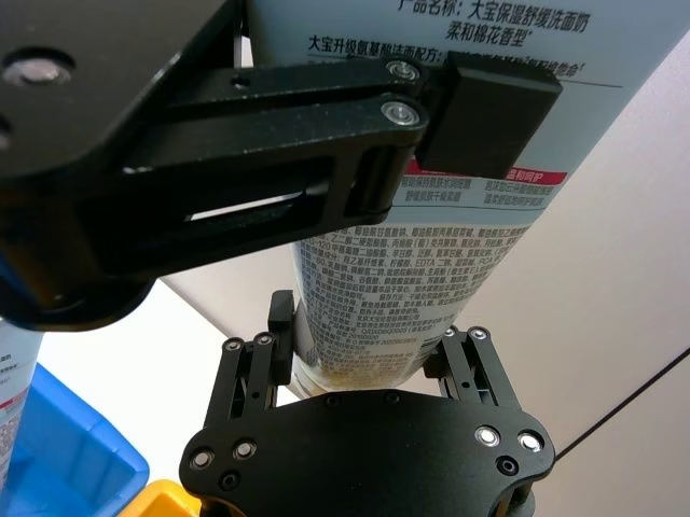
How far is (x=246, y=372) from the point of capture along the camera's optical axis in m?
0.144

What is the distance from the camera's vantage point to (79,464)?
27.5 centimetres

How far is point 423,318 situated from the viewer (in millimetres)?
118

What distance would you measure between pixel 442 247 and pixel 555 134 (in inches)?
1.32

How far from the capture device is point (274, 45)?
0.066 metres

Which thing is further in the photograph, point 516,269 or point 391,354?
point 516,269

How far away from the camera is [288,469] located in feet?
0.338

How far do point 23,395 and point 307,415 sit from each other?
0.179 meters

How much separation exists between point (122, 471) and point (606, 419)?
1.208 ft

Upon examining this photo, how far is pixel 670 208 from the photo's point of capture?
12.07 inches

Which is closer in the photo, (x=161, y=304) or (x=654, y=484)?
(x=654, y=484)

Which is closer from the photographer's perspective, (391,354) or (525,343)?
(391,354)

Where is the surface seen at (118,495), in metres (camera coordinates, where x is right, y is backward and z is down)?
(-0.134, -0.245, 0.140)

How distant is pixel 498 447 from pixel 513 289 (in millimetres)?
264

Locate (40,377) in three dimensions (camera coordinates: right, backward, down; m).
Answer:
(-0.195, -0.267, 0.077)

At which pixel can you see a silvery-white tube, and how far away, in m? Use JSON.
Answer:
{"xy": [431, 312], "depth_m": 0.117}

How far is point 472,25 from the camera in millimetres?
63

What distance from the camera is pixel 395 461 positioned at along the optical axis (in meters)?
0.103
